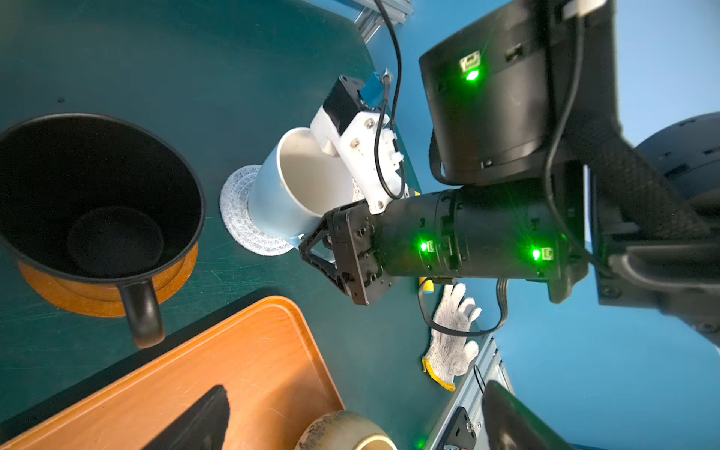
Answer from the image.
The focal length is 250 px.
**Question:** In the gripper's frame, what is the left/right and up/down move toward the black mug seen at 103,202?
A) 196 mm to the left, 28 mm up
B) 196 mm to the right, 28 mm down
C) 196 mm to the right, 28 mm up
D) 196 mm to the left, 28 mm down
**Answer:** A

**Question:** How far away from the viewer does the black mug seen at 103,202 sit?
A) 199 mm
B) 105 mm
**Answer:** A

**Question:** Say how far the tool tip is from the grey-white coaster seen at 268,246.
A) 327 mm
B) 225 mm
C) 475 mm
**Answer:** B

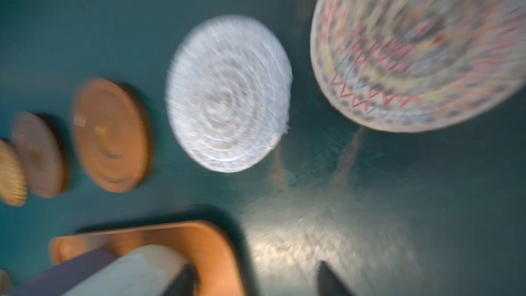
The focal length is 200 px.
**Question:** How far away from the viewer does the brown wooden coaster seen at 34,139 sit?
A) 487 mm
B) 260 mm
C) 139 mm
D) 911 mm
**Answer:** B

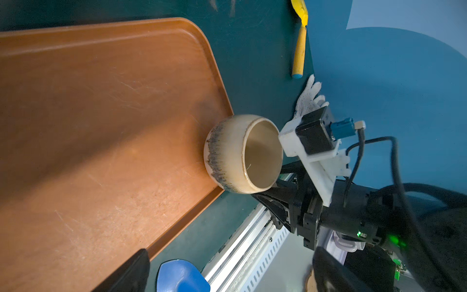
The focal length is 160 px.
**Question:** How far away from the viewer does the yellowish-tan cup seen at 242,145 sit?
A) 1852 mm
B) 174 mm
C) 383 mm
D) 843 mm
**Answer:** B

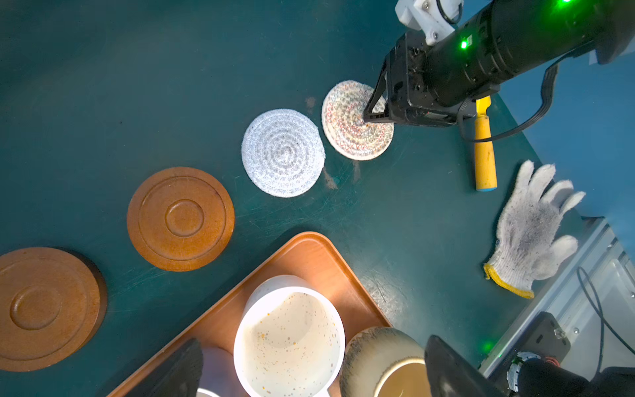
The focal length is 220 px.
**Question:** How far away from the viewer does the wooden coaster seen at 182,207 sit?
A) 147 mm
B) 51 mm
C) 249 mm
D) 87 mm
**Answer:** C

